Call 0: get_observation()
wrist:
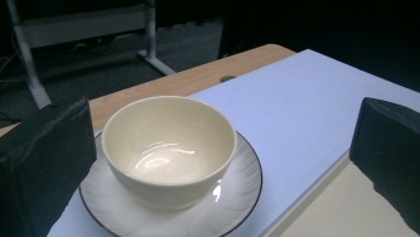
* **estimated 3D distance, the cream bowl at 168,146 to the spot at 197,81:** 23.5 cm
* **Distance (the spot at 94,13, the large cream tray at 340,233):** 176.3 cm
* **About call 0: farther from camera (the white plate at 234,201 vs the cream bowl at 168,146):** the cream bowl
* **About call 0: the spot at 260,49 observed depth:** 68.1 cm
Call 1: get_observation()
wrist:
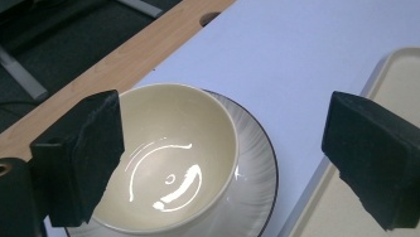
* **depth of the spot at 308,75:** 32.7 cm
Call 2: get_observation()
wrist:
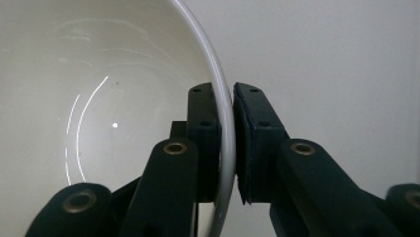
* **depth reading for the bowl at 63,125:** 17.4 cm
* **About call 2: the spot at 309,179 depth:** 6.4 cm
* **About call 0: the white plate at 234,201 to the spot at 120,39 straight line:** 240.7 cm
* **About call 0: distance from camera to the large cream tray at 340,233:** 26.3 cm
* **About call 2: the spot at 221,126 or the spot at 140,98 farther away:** the spot at 140,98
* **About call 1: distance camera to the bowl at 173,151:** 26.5 cm
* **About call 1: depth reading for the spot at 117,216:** 21.9 cm
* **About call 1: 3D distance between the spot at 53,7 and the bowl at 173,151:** 209.2 cm
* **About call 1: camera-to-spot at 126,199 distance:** 24.1 cm
